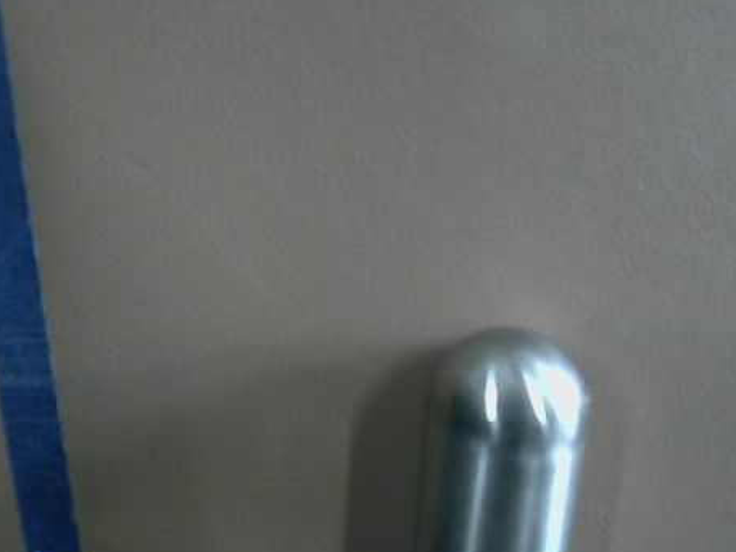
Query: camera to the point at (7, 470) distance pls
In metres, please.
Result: 0.132 m
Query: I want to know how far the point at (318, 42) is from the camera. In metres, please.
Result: 0.109 m
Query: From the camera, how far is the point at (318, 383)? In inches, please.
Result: 5.0 in
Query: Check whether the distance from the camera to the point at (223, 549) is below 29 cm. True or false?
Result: true
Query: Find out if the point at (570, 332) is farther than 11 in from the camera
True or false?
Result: false
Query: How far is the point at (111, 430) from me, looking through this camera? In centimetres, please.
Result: 13.0 cm
